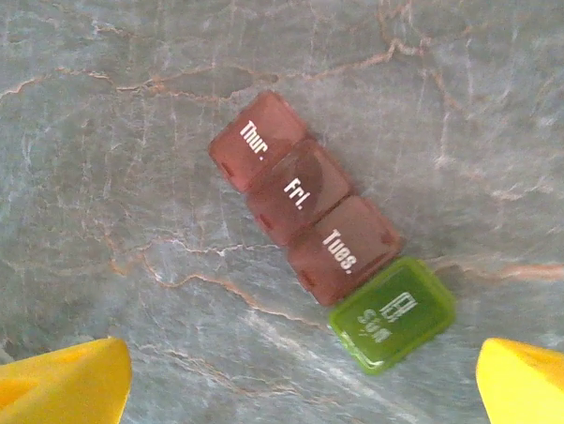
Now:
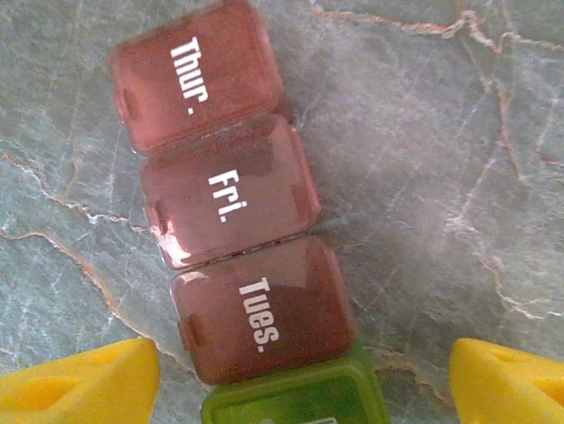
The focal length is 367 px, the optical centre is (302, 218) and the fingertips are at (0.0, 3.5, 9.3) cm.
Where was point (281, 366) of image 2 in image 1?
[364, 278]
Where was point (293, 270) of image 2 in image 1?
[350, 220]
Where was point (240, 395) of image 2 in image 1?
[347, 303]
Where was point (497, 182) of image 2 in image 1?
[455, 125]
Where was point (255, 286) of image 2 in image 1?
[331, 236]
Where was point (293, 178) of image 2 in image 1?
[330, 170]
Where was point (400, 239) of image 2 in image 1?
[411, 185]
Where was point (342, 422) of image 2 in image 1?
[412, 293]
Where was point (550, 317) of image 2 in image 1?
[527, 193]
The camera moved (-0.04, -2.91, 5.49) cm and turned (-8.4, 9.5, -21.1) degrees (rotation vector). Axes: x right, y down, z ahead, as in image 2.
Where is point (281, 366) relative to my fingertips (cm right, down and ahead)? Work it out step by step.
In image 1: (364, 278)
Lens distortion: small
Corrected for the turn = (364, 278) rotated by (8.4, -9.5, 21.1) degrees = (288, 231)
Disparity in y = 231 - 366 = -135 px
Pixels from centre = 231 - 218 = 13 px
Depth = (focal length * move down - pixels from centre * move ahead) / disparity = (367 * (-2.91) - 13 * 5.49) / (-135) = (-1067.97 - 71.37) / (-135) = -1139.34 / (-135) = 8.4 cm
Right of the camera = (x - centre x) * depth / focal length = (281 - 302) * 8.4 / 367 = -0.5 cm
Down from the camera = (y - centre y) * depth / focal length = (366 - 218) * 8.4 / 367 = 3.4 cm
Offset = (right, down, depth) - fingertips = (-0.5, 3.4, 8.4) - (0.0, 3.5, 9.3) = (-0.5, -0.1, -0.9) cm
Would the fingertips close on that exact spot? yes
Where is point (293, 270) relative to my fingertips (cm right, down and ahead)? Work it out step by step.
In image 1: (350, 220)
Lens distortion: small
Corrected for the turn = (350, 220) rotated by (8.4, -9.5, 21.1) degrees = (296, 173)
Disparity in y = 173 - 270 = -97 px
Pixels from centre = 173 - 218 = -45 px
Depth = (focal length * move down - pixels from centre * move ahead) / disparity = (367 * (-2.91) - (-45) * 5.49) / (-97) = (-1067.97 - (-247.05)) / (-97) = -820.92 / (-97) = 8.5 cm
Right of the camera = (x - centre x) * depth / focal length = (293 - 302) * 8.5 / 367 = -0.2 cm
Down from the camera = (y - centre y) * depth / focal length = (270 - 218) * 8.5 / 367 = 1.2 cm
Offset = (right, down, depth) - fingertips = (-0.2, 1.2, 8.5) - (0.0, 3.5, 9.3) = (-0.2, -2.3, -0.8) cm
Would the fingertips close on that exact spot? no
